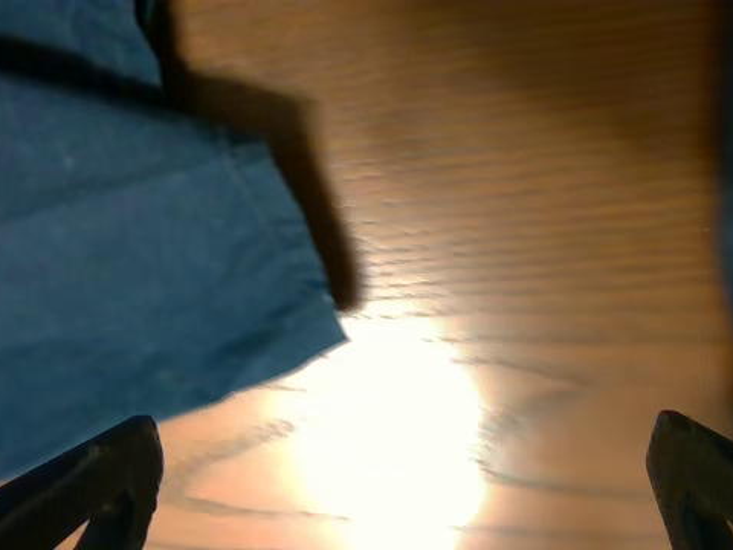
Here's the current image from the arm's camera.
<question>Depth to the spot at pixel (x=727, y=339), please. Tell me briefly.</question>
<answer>The depth is 7.0 inches.</answer>
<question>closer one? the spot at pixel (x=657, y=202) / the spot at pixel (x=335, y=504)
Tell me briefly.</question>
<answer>Should be the spot at pixel (x=657, y=202).</answer>
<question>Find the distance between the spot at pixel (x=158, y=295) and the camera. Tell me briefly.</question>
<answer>The camera is 8.0 inches from the spot at pixel (x=158, y=295).</answer>
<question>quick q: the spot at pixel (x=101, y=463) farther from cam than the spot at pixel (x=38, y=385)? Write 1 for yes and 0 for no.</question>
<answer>0</answer>
